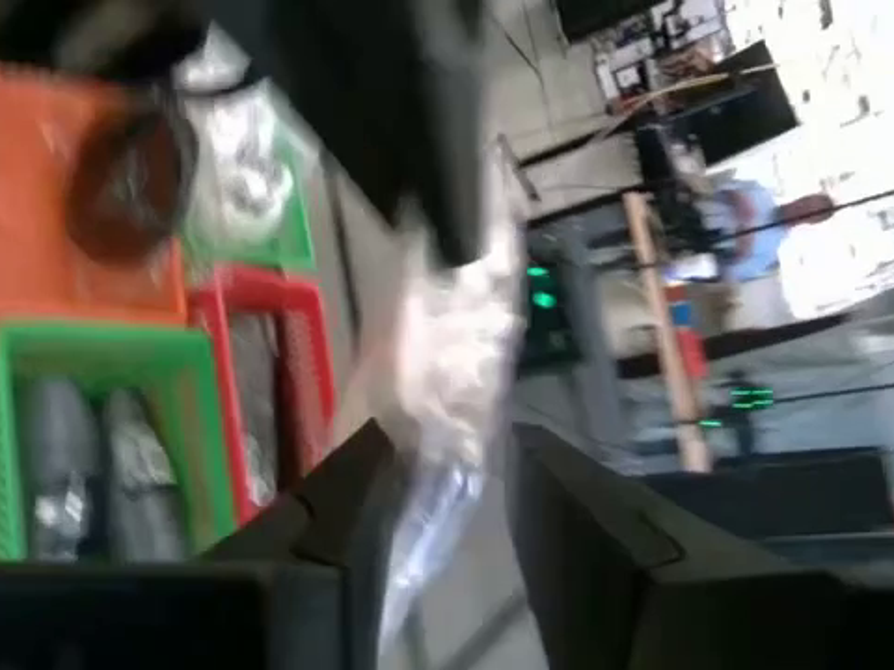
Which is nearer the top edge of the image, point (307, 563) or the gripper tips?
The gripper tips are nearer the top of the image than point (307, 563).
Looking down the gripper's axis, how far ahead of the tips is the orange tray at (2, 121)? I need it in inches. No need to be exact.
Roughly 9 inches.
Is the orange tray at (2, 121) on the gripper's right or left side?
Should be left.
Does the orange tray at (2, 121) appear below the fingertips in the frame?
No.
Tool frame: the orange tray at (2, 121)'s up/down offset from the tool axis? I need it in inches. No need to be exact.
Around 2 inches up, I think.
